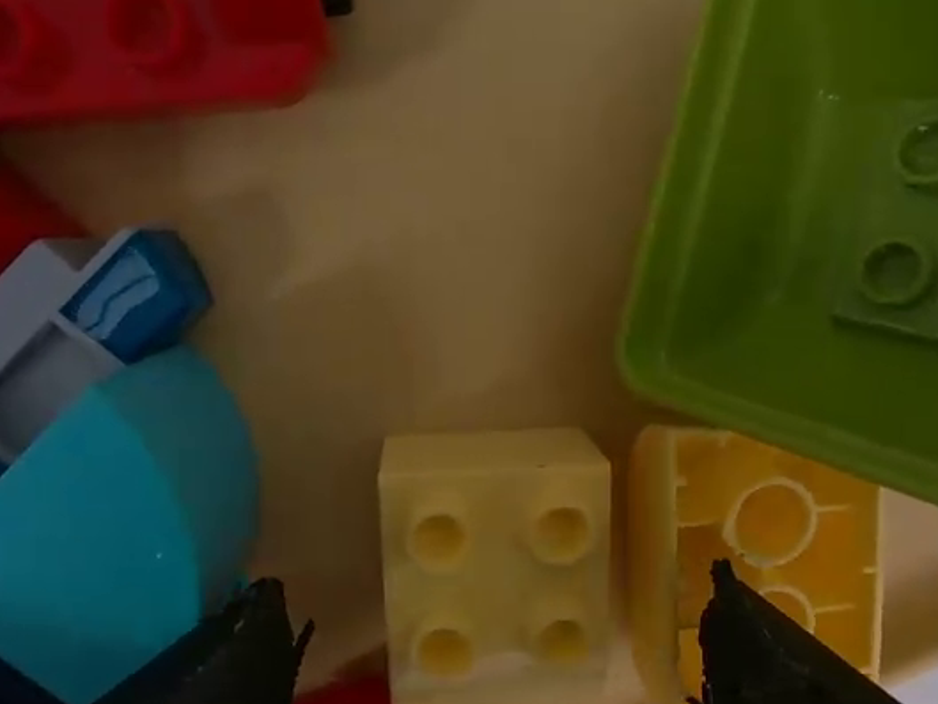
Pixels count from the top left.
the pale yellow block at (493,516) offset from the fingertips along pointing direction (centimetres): 0.9
